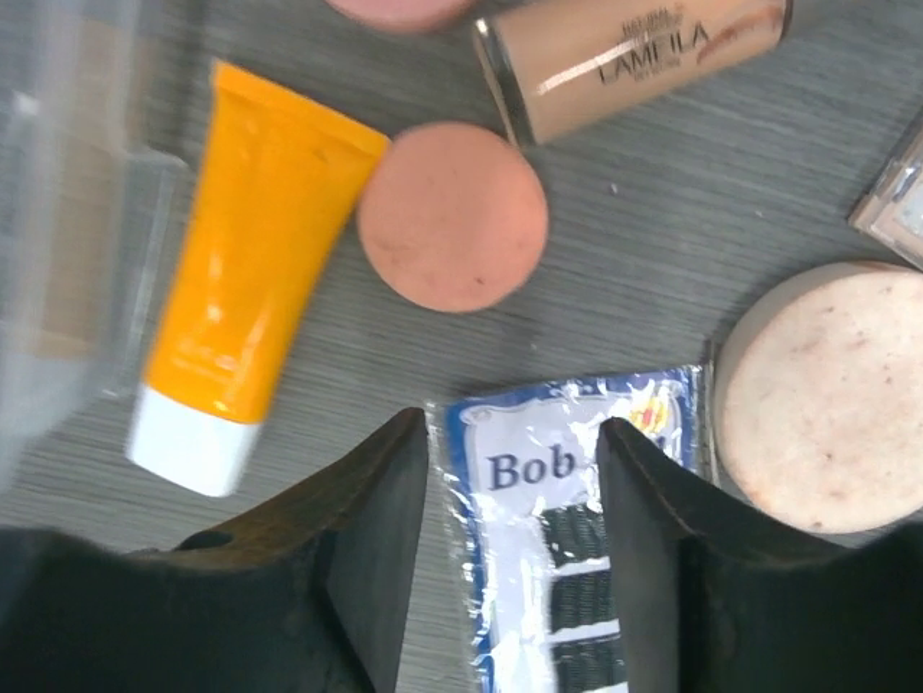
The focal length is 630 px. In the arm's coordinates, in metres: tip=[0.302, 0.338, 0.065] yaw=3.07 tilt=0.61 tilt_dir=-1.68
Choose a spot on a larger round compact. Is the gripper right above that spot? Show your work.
Larger round compact: at (855, 381)
Where the gripper would land: (508, 371)
Error right in the picture ≈ 0.106 m
Error up in the picture ≈ -0.001 m
Picture right, in the arm's axes = (cos(yaw), sin(yaw)) = (cos(3.07), sin(3.07)) = (-0.997, 0.072)
Picture up, in the arm's axes = (-sin(yaw), cos(yaw)) = (-0.072, -0.997)
Move = error right · picture right + error up · picture up = 0.106 · (-0.997, 0.072) + (-0.001) · (-0.072, -0.997) = (-0.106, 0.009) m
Goal = tip + move = (0.302, 0.338) + (-0.106, 0.009) = (0.196, 0.347) m
Distance to move = √((-0.106)² + 0.009²) = 0.106 m
Lined up (within 0.02 m)? 0.106 ≥ 0.02, so no
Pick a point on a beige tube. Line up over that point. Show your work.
Beige tube: at (579, 57)
Where the gripper would land: (508, 371)
Error right in the picture ≈ 0.016 m
Error up in the picture ≈ 0.085 m
Picture right, in the arm's axes = (cos(yaw), sin(yaw)) = (cos(3.07), sin(3.07)) = (-0.997, 0.072)
Picture up, in the arm's axes = (-sin(yaw), cos(yaw)) = (-0.072, -0.997)
Move = error right · picture right + error up · picture up = 0.016 · (-0.997, 0.072) + 0.085 · (-0.072, -0.997) = (-0.022, -0.084) m
Goal = tip + move = (0.302, 0.338) + (-0.022, -0.084) = (0.280, 0.254) m
Distance to move = √((-0.022)² + (-0.084)²) = 0.087 m
Lined up before the move (within 0.02 m)? 0.087 ≥ 0.02, so no
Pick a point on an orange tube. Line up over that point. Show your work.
Orange tube: at (290, 155)
Where the gripper would land: (508, 371)
Error right in the picture ≈ -0.057 m
Error up in the picture ≈ 0.064 m
Picture right, in the arm's axes = (cos(yaw), sin(yaw)) = (cos(3.07), sin(3.07)) = (-0.997, 0.072)
Picture up, in the arm's axes = (-sin(yaw), cos(yaw)) = (-0.072, -0.997)
Move = error right · picture right + error up · picture up = -0.057 · (-0.997, 0.072) + 0.064 · (-0.072, -0.997) = (0.052, -0.068) m
Goal = tip + move = (0.302, 0.338) + (0.052, -0.068) = (0.354, 0.270) m
Distance to move = √(0.052² + (-0.068)²) = 0.086 m
Lined up before the move (within 0.02 m)? 0.086 ≥ 0.02, so no
